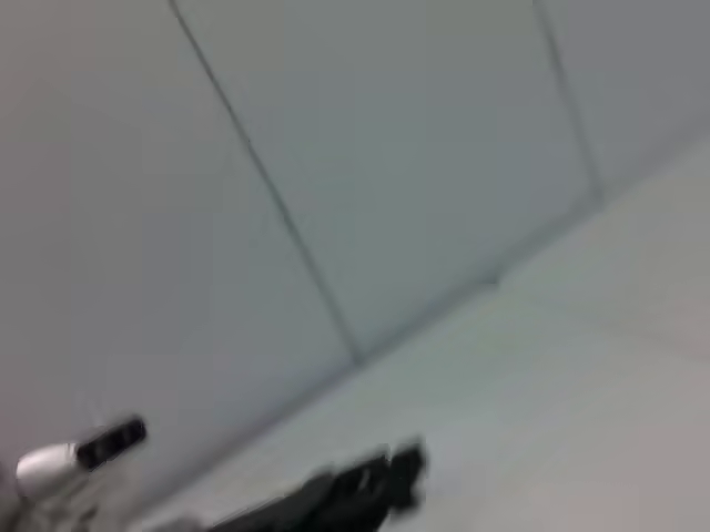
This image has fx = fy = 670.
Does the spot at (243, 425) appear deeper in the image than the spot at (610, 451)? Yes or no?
Yes

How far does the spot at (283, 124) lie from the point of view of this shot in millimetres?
Maybe 739 mm.

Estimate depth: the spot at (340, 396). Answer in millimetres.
Roughly 746 mm.

